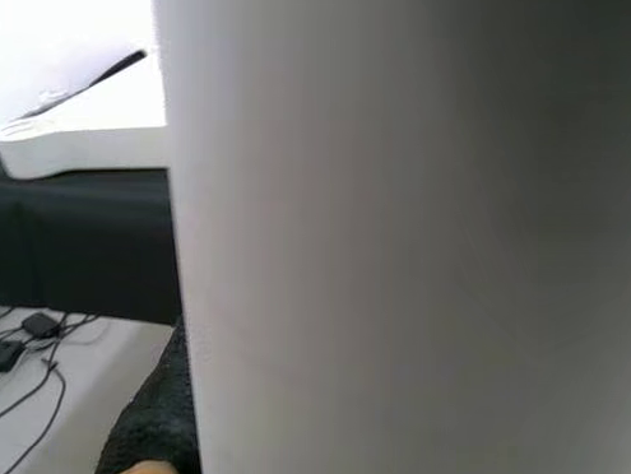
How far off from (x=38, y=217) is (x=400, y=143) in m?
0.401

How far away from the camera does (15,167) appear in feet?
1.306

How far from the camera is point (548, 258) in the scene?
0.049 m

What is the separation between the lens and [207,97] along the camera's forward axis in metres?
0.051

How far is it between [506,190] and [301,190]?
1.9 cm

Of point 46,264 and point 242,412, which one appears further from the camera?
point 46,264

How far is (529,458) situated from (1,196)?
435 mm

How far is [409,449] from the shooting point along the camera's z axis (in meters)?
0.058

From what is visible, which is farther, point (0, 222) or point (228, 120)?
point (0, 222)

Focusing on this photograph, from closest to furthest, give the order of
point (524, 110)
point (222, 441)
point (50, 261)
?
point (524, 110) < point (222, 441) < point (50, 261)

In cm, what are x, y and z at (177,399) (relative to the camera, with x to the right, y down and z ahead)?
(-2.0, 2.4, 7.4)

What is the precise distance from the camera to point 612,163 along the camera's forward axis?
4.6 centimetres

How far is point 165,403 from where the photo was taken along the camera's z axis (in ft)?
0.239

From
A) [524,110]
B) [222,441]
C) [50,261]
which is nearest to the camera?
[524,110]

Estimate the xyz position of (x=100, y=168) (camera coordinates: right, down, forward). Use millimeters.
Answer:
(-169, -53, 400)

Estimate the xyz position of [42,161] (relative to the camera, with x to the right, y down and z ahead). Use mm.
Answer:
(-213, -59, 396)

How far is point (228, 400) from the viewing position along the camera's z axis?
0.204ft

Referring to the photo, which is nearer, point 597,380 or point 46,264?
point 597,380

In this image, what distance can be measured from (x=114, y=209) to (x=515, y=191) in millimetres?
354

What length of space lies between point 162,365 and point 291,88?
51 mm

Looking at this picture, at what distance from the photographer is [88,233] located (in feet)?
1.217

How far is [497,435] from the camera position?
0.186 ft
